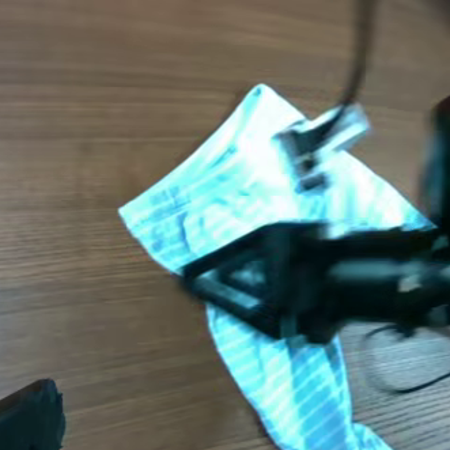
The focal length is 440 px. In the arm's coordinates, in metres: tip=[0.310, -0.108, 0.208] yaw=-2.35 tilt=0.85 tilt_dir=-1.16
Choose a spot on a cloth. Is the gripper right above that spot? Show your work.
Cloth: at (229, 192)
Where the gripper would land: (147, 391)
Gap right in the image ~ 0.048 m
Gap up in the image ~ 0.151 m
Image right, in the arm's axes = (cos(yaw), sin(yaw)) = (cos(-2.35), sin(-2.35)) = (-0.703, -0.711)
Image up, in the arm's axes = (-sin(yaw), cos(yaw)) = (0.711, -0.703)
Move = gap right * image right + gap up * image up = 0.048 * (-0.703, -0.711) + 0.151 * (0.711, -0.703) = (0.074, -0.140) m
Goal = tip + move = (0.310, -0.108) + (0.074, -0.140) = (0.384, -0.248) m
Length of the move = sqrt(0.074**2 + (-0.140)**2) = 0.158 m
Lined up (within 0.02 m)? 0.158 >= 0.02, so no
